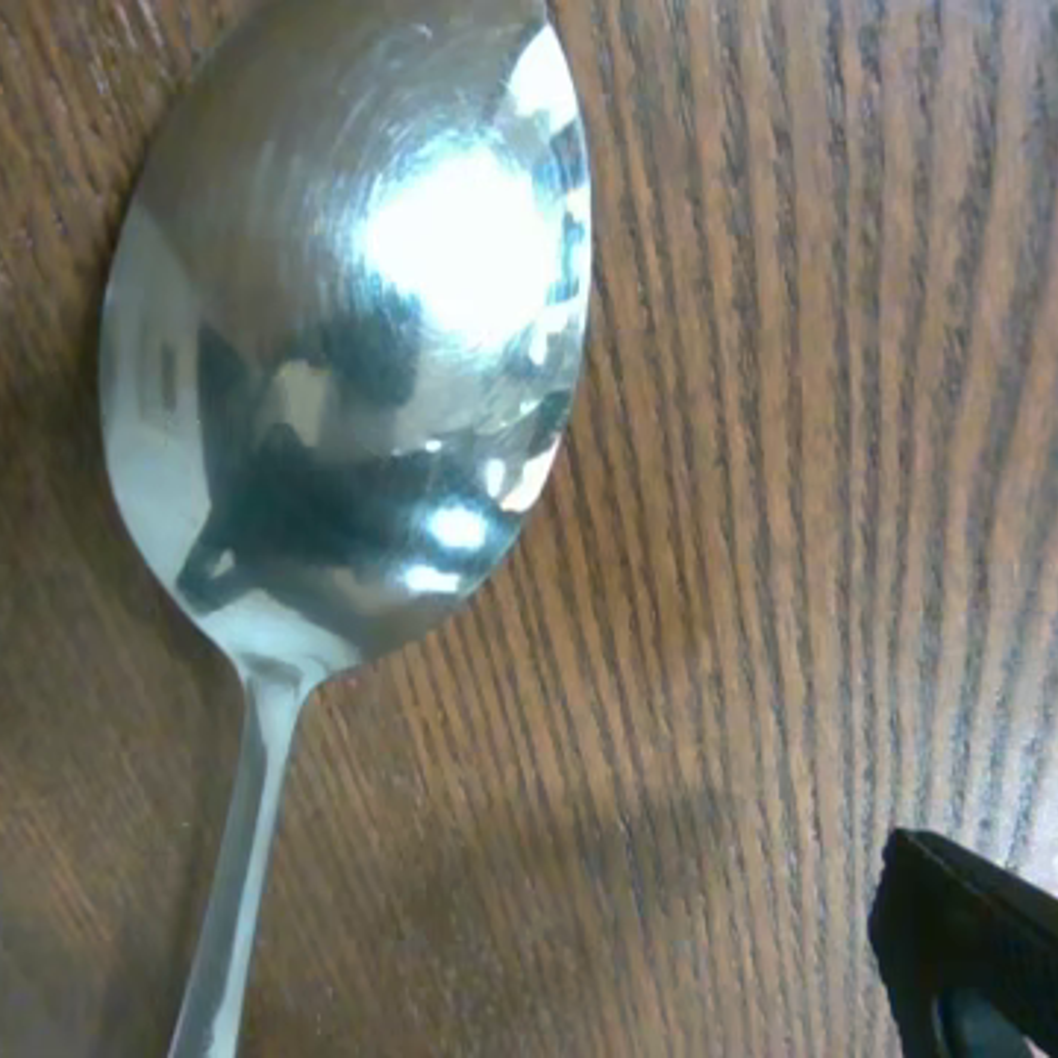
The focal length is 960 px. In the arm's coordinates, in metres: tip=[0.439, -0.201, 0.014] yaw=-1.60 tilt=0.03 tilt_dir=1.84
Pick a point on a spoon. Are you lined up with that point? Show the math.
Spoon: pixel (351, 283)
Spot straight below the gripper: (422, 744)
Gap right in the picture ≈ -0.007 m
Gap up in the picture ≈ 0.055 m
Picture right, in the arm's axes = (cos(yaw), sin(yaw)) = (cos(-1.60), sin(-1.60)) = (-0.029, -1.000)
Picture up, in the arm's axes = (-sin(yaw), cos(yaw)) = (1.000, -0.029)
Move = gap right × picture right + gap up × picture up = -0.007 × (-0.029, -1.000) + 0.055 × (1.000, -0.029) = (0.055, 0.005) m
New position = tip + move = (0.439, -0.201) + (0.055, 0.005) = (0.494, -0.196) m
Length of the move = √(0.055² + 0.005²) = 0.055 m
Lined up (within 0.02 m)? 0.055 ≥ 0.02, so no
